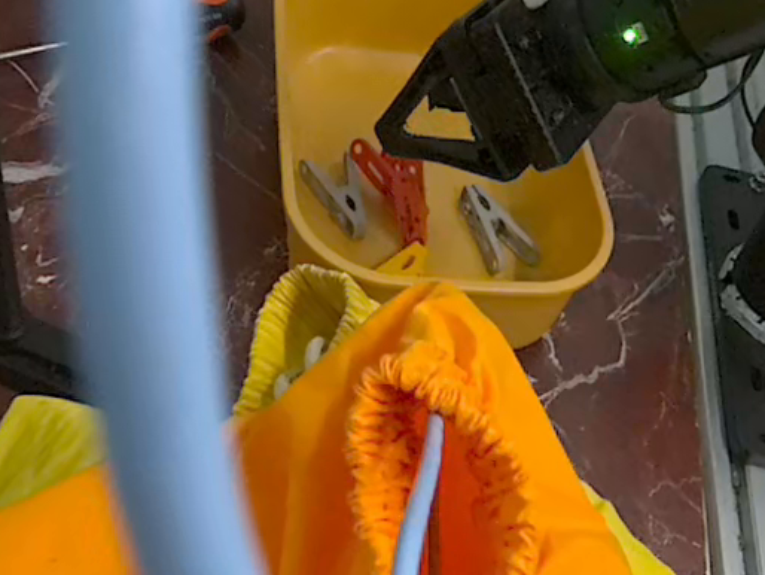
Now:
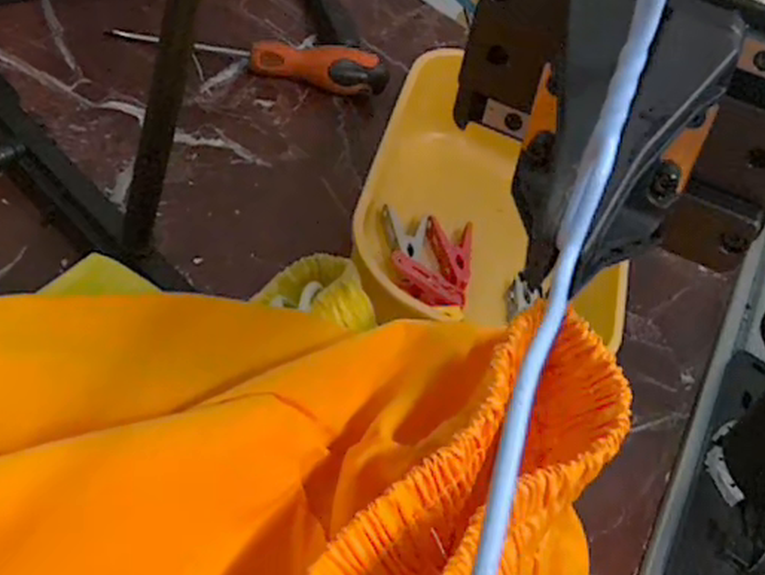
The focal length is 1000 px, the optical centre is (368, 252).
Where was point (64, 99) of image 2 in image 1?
out of view
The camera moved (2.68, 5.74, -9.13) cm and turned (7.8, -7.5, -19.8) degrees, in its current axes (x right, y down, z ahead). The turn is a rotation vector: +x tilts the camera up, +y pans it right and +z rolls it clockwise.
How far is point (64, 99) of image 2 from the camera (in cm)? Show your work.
Same point in image 1: out of view, so can't triangulate
Estimated depth ~ 63.2 cm
